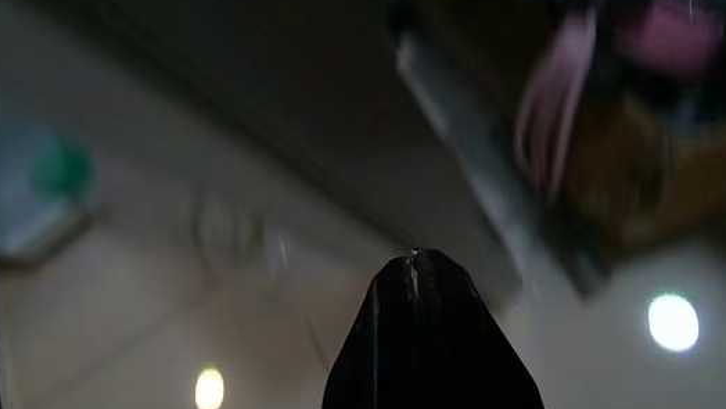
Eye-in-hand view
Prompt: In this picture, how far from the camera is the pink straps at (547, 111)?
Response: It's about 45.7 centimeters away.

Prompt: How much is the width of the pink straps at (547, 111)?
Response: The pink straps at (547, 111): about 4.6 centimeters.

